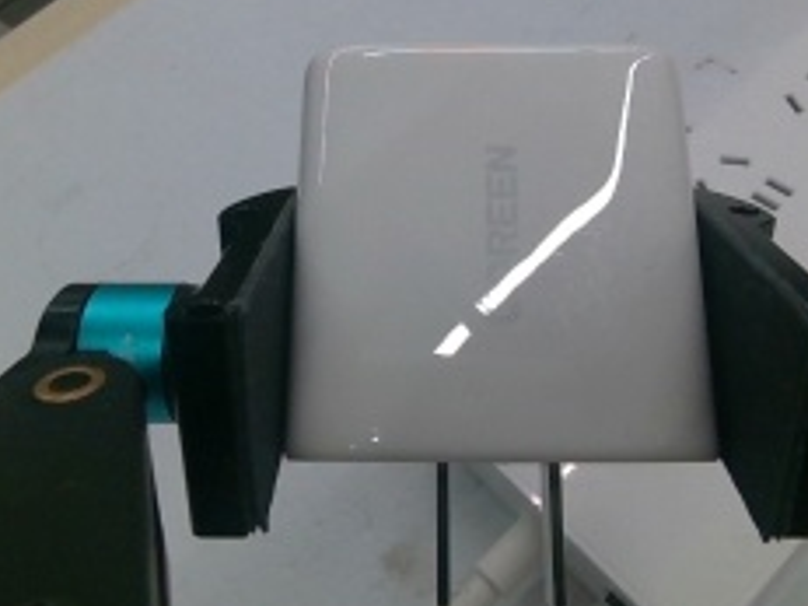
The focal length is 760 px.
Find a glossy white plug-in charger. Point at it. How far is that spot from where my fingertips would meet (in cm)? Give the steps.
Where the fingertips would meet: pixel (485, 288), depth: about 11.4 cm
Glossy white plug-in charger: pixel (498, 341), depth: about 7.3 cm
Forward = object depth - fingertip depth = 7.3 - 11.4 = -4.1 cm
Right of the fingertips: about -0.2 cm
Down from the fingertips: about 0.2 cm
Straight-line distance = sqrt(forward^2 + right^2 + down^2) = sqrt((-4.1)^2 + (-0.2)^2 + 0.2^2) = 4.1 cm
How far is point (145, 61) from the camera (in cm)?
34.9
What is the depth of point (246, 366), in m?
0.062
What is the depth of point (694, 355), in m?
0.076
